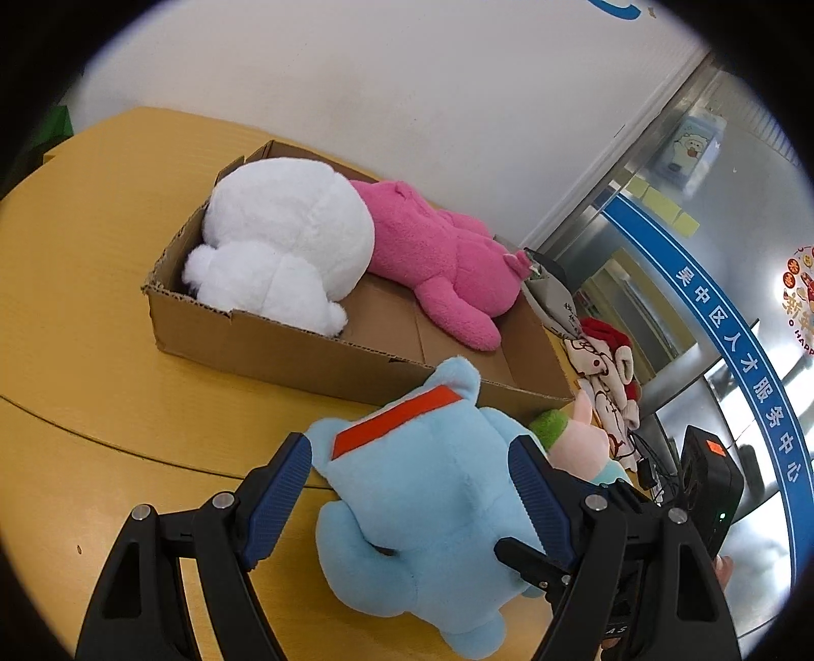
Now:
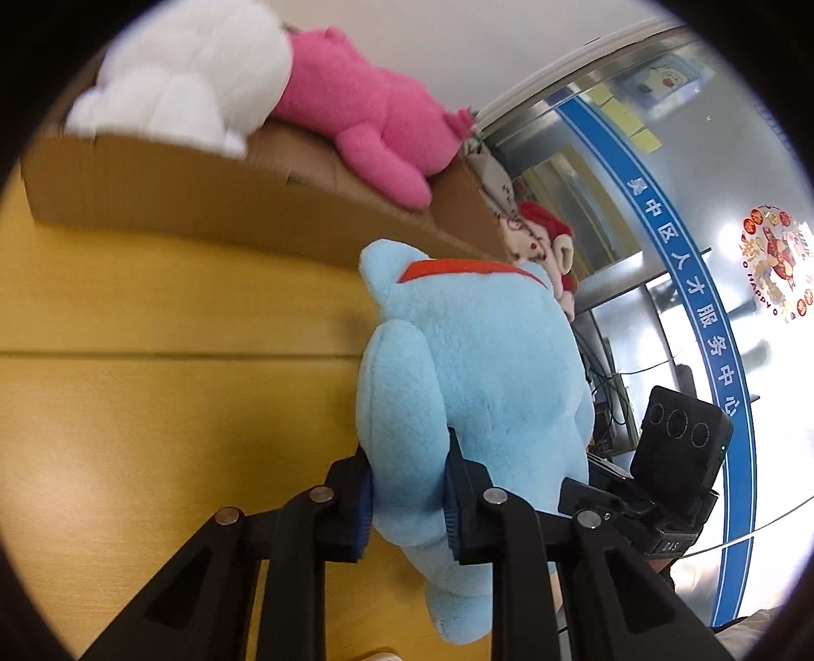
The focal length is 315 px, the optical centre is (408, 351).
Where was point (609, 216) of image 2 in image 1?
[664, 315]
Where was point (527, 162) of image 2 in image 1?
[585, 273]
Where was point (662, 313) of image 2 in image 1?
[721, 400]
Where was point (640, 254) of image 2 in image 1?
[695, 346]
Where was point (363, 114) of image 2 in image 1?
[437, 268]
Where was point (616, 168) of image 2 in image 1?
[664, 262]
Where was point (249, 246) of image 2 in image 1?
[353, 399]
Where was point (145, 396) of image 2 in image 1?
hidden
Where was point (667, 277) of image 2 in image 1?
[722, 363]
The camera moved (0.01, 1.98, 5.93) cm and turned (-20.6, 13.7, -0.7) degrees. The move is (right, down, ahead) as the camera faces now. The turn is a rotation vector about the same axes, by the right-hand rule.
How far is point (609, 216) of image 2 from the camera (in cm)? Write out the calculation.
Same point in image 1: (664, 315)
Lens distortion: too large to triangulate
Estimated depth ≈ 68.3 cm
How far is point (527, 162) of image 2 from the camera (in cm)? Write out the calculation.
Same point in image 1: (585, 273)
Lens distortion: too large to triangulate
Estimated depth ≈ 84.2 cm
